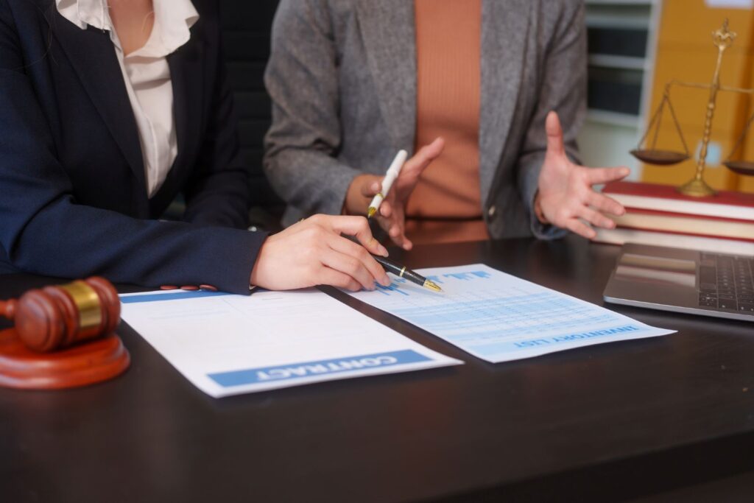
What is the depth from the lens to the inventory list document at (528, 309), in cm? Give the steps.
Opposite edges: (349, 293), (674, 332)
True size across the line of sight: about 34.9 cm
Apparent size = sqrt((674 - 349)^2 + (332 - 293)^2) = 327 px
Focal length: about 820 px
Depth = focal length * true size / apparent size = 820 * 34.9 / 327 = 87.5 cm
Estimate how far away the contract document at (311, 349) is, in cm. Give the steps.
Opposite edges: (165, 359), (460, 362)
True size across the line of sight: about 27.0 cm
Apparent size = sqrt((460 - 165)^2 + (362 - 359)^2) = 295 px
Depth = focal length * true size / apparent size = 820 * 27.0 / 295 = 75.1 cm
